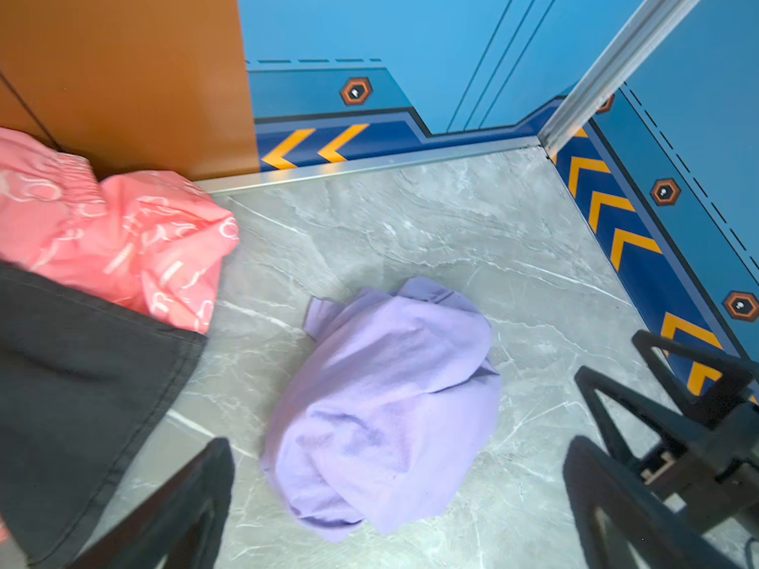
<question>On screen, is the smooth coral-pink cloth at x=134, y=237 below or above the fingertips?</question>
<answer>above</answer>
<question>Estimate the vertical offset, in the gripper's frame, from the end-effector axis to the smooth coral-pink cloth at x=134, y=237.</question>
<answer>5.2 centimeters down</answer>
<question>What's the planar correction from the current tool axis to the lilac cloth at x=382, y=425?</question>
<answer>2.0 centimeters left; 19.6 centimeters down</answer>
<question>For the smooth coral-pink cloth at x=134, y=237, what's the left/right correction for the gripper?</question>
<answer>28.2 centimeters left</answer>
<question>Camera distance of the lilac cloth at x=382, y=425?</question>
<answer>33.5 centimeters</answer>
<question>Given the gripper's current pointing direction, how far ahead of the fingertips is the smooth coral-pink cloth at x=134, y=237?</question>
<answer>27.6 centimeters</answer>
